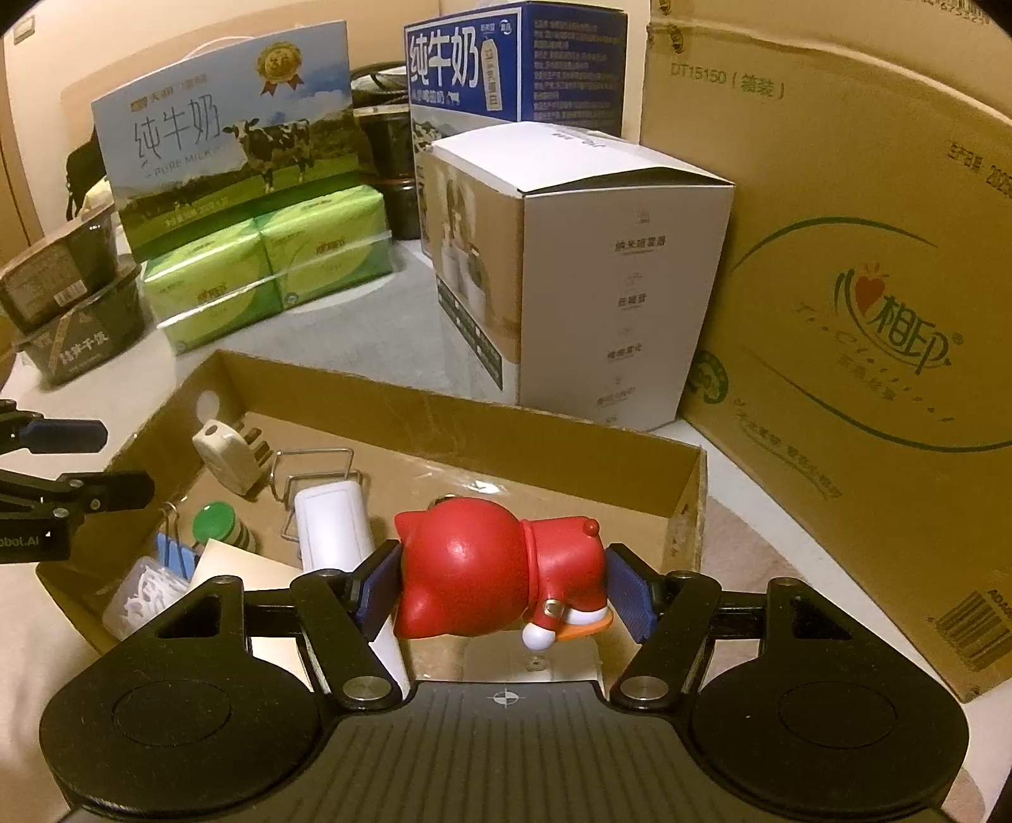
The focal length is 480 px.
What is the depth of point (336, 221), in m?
0.415
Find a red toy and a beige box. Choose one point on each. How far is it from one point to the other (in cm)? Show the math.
Red toy: at (475, 567), depth ≈ 11.5 cm
Beige box: at (577, 247), depth ≈ 19.6 cm
Gap across the image ≈ 12.3 cm
Depth gap = 19.6 - 11.5 = 8.1 cm
Total distance = sqrt(gap across the image^2 + depth gap^2) = sqrt(12.3^2 + 8.1^2) = 14.7 cm
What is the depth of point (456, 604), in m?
0.115
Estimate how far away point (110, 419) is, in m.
0.340
